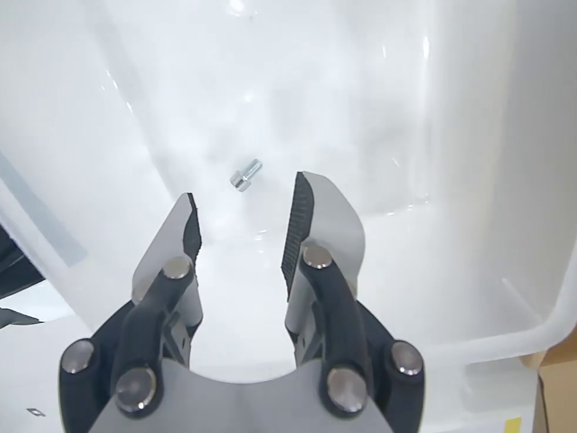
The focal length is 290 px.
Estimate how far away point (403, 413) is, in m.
0.06
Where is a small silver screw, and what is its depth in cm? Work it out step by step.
Position in the image: (245, 175)
Edges: (234, 187), (260, 161)
Apparent size = √((260 - 234)² + (187 - 161)²) = 37 px
Physical size ≈ 2.6 cm
Distance = focal length · physical size / apparent size = 290 · 2.6 / 37 = 20.4 cm
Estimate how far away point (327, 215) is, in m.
0.10
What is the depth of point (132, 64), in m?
0.17
